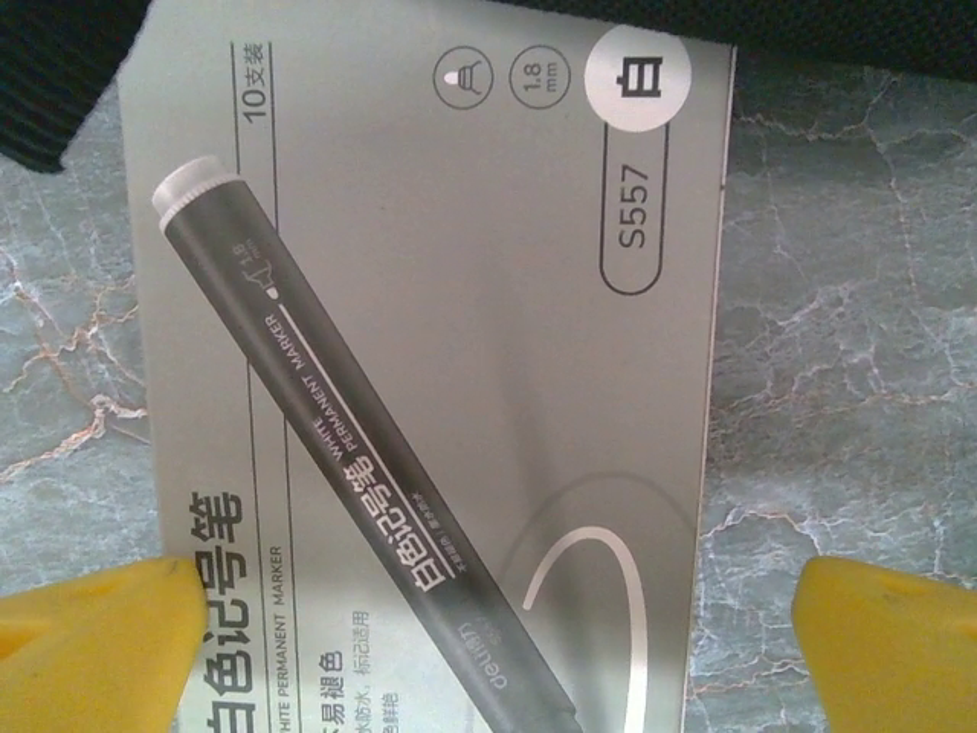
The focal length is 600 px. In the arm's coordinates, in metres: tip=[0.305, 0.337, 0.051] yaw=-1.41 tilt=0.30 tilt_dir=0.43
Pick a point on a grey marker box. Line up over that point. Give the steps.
Grey marker box: pixel (458, 307)
Where the gripper would land: (497, 586)
Offset right in the picture ≈ -0.005 m
Offset up in the picture ≈ 0.043 m
Picture right, in the arm's axes = (cos(yaw), sin(yaw)) = (cos(-1.41), sin(-1.41)) = (0.160, -0.987)
Picture up, in the arm's axes = (-sin(yaw), cos(yaw)) = (0.987, 0.160)
Move = offset right · picture right + offset up · picture up = -0.005 · (0.160, -0.987) + 0.043 · (0.987, 0.160) = (0.042, 0.012) m
Target = tip + move = (0.305, 0.337) + (0.042, 0.012) = (0.347, 0.349) m
Length of the move = √(0.042² + 0.012²) = 0.044 m
Lined up before moving (within 0.02 m)? 0.044 ≥ 0.02, so no
